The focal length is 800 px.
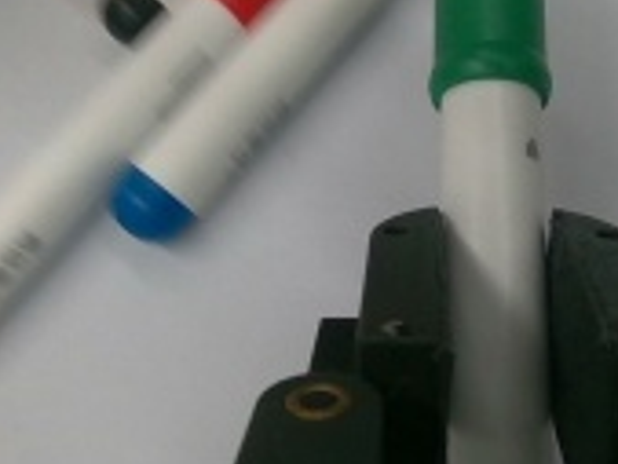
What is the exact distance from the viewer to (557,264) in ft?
0.29

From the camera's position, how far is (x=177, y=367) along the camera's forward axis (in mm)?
148

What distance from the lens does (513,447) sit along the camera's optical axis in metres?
0.08

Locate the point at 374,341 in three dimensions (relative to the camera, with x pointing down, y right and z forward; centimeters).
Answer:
(1.0, 0.6, 7.2)

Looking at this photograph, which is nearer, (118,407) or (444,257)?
(444,257)

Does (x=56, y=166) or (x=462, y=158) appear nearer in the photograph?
(x=462, y=158)

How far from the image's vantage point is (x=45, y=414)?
15.1 centimetres

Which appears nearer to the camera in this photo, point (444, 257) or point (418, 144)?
point (444, 257)

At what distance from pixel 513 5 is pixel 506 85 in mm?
12

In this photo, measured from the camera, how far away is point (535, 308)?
8.9 centimetres

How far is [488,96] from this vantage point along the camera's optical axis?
0.10 metres

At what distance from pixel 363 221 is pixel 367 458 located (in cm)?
9.0

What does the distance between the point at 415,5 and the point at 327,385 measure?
0.11m

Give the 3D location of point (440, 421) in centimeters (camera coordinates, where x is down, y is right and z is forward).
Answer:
(1.8, 1.2, 7.3)

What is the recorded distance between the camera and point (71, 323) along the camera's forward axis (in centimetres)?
15.6

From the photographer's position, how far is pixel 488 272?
0.09 meters

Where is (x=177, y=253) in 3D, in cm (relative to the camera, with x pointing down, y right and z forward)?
(0.4, -2.4, 15.6)

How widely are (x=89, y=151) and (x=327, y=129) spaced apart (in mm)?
44

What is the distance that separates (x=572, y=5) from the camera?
0.15 metres

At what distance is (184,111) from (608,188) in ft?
0.26

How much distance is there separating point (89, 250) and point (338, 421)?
0.341 feet
